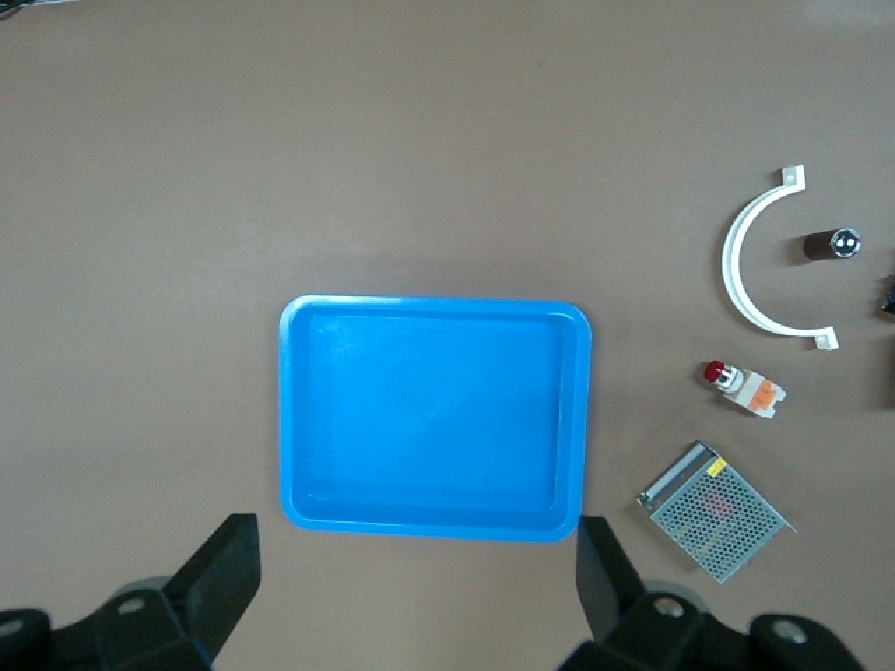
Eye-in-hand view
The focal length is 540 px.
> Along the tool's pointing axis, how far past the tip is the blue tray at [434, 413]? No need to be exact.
45 centimetres
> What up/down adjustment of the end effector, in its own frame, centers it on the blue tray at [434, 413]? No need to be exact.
down by 6 centimetres
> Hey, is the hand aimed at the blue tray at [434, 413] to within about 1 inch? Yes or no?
no
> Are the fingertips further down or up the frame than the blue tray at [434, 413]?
down
